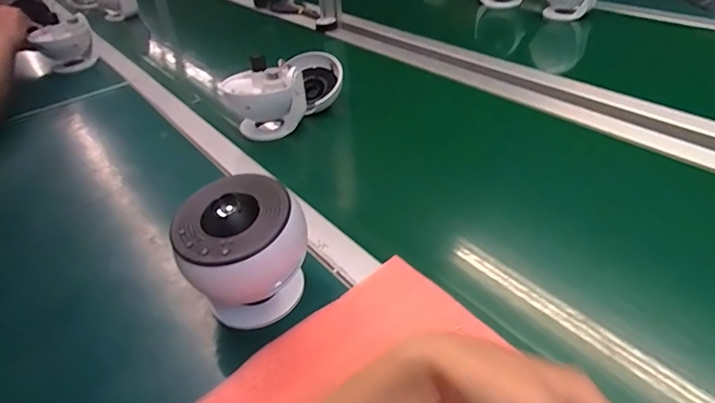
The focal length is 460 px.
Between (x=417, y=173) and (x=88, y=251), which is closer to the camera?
(x=88, y=251)

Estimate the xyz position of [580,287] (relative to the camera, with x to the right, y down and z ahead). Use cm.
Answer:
(62.7, 24.1, 129.0)

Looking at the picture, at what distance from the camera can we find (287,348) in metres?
0.398

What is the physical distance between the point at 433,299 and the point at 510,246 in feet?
3.403

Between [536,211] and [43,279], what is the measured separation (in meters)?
1.191

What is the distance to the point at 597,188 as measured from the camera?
1.204m

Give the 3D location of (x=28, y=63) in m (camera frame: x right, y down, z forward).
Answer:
(-0.757, -0.318, 1.058)

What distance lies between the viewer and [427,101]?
1.162 metres

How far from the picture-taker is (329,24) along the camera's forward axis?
1105mm

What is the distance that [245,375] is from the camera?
381mm

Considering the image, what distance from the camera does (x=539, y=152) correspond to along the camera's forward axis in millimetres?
1236

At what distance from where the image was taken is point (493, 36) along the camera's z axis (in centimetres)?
119.1

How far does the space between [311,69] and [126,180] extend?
1.109 ft

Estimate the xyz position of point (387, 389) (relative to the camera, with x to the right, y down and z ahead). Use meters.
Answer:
(0.017, 0.103, 0.251)

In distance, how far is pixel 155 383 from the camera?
39.5 centimetres

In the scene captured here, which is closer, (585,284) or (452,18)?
(585,284)

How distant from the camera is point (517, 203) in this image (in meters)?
1.317

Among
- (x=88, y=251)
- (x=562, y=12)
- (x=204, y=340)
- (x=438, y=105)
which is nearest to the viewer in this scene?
(x=204, y=340)

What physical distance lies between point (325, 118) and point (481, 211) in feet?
1.844

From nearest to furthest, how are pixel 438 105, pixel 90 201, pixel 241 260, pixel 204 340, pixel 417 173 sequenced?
pixel 241 260 → pixel 204 340 → pixel 90 201 → pixel 438 105 → pixel 417 173

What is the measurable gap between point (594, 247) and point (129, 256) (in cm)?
117.9

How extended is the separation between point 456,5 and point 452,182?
0.808 m

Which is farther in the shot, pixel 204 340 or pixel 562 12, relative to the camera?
pixel 562 12
